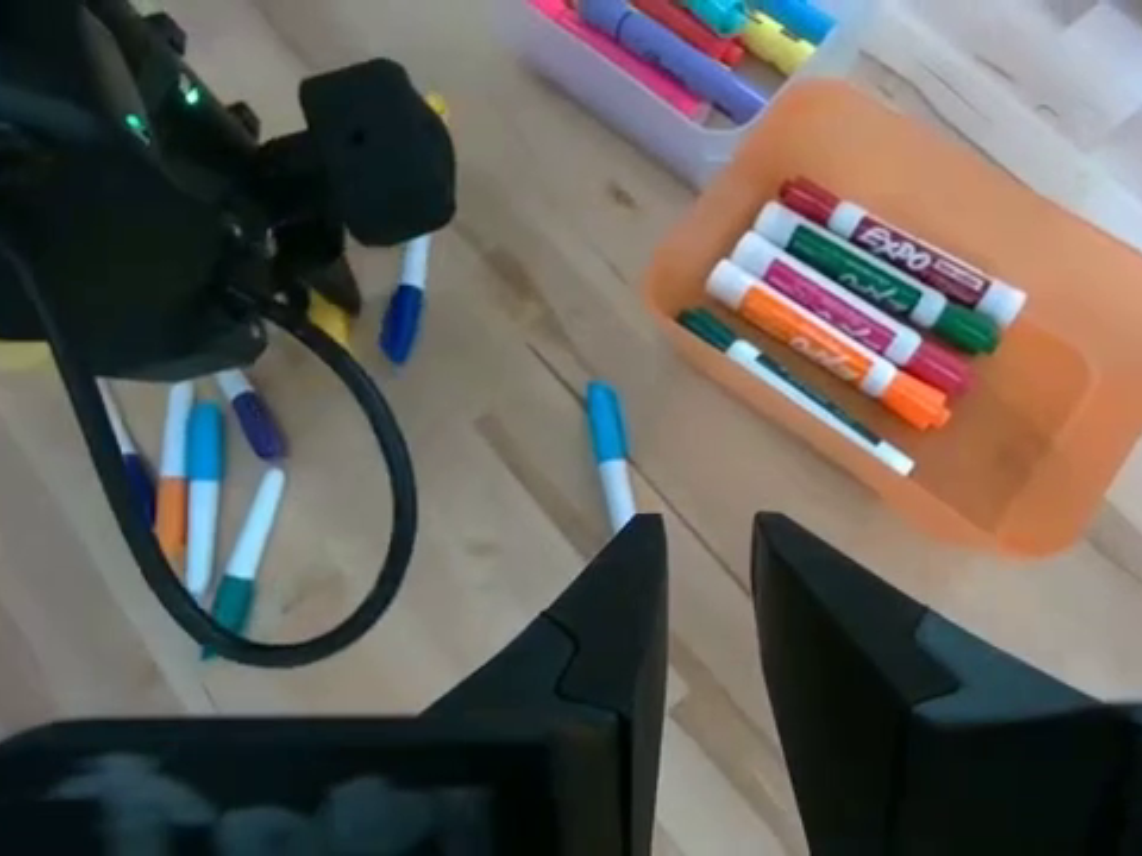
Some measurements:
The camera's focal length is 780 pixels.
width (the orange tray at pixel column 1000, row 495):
13.2 cm
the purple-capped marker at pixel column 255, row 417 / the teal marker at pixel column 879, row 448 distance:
28.6 cm
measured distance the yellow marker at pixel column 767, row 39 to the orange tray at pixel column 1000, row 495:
24.6 cm
